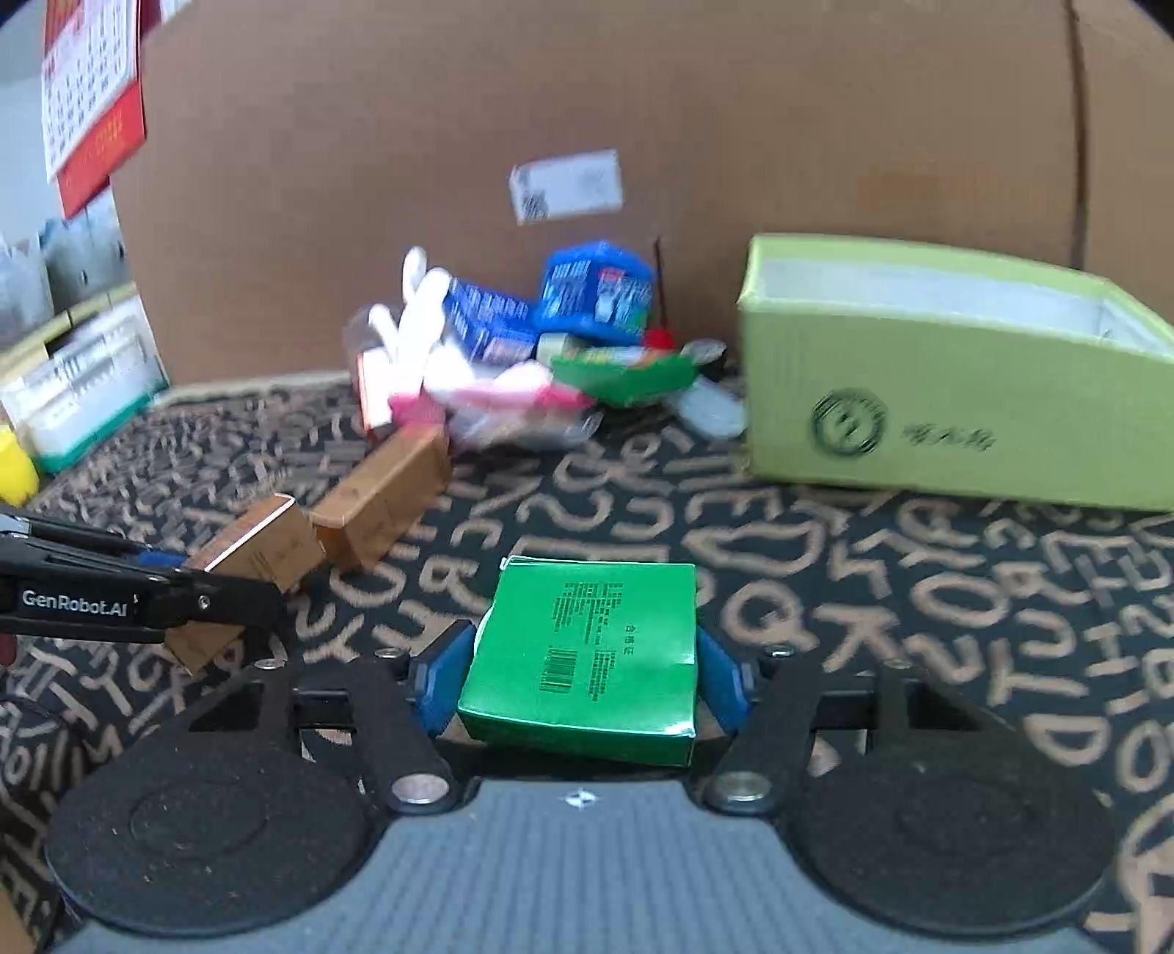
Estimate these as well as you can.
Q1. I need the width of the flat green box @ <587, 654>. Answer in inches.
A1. Best guess: 2.0 inches.

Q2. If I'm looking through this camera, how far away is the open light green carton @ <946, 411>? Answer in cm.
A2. Maybe 19.8 centimetres.

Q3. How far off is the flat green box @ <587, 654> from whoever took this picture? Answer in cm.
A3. It's about 12.0 centimetres away.

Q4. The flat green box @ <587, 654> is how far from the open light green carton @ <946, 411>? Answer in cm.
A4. 19.2 centimetres or so.

